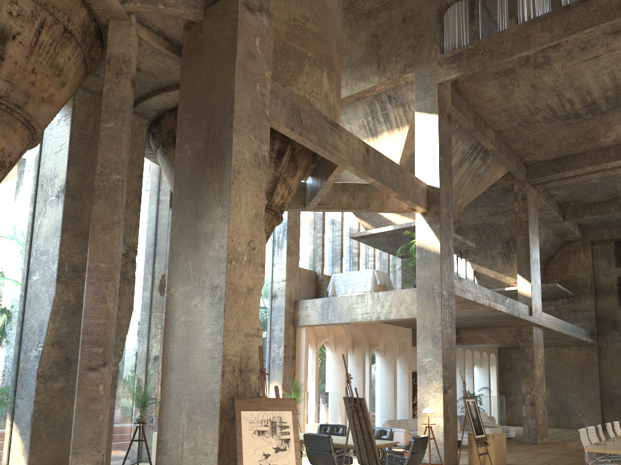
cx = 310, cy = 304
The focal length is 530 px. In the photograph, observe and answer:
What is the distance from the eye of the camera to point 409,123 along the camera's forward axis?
1402cm

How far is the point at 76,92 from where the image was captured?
8.52m

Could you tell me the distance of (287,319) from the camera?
1462 centimetres

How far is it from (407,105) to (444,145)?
201 centimetres

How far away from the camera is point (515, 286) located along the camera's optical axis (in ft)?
81.5

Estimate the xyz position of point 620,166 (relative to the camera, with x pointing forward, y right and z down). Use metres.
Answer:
(17.12, 9.96, -4.45)

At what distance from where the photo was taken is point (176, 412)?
6189 millimetres

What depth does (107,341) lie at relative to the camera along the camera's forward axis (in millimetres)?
6314

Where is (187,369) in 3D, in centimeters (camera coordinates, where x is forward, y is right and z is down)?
(618, -143, 76)

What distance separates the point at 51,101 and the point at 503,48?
30.7 ft

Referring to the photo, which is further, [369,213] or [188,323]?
[369,213]

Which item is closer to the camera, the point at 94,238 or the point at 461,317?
the point at 94,238

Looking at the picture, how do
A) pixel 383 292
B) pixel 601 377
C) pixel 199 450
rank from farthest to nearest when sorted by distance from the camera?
pixel 601 377 → pixel 383 292 → pixel 199 450

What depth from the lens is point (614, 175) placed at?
19042 mm

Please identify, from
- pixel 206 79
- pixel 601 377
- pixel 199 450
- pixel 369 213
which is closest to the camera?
pixel 199 450

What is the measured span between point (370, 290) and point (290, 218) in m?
3.18

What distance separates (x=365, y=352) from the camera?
16982 millimetres

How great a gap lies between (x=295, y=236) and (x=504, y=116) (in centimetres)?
684

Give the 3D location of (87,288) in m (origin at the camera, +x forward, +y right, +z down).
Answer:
(6.38, -2.67, -0.19)

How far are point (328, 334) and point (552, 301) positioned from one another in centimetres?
1534

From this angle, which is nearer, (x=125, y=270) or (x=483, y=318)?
(x=125, y=270)

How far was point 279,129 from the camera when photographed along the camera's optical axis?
27.7 feet

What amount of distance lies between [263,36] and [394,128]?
8.13 meters
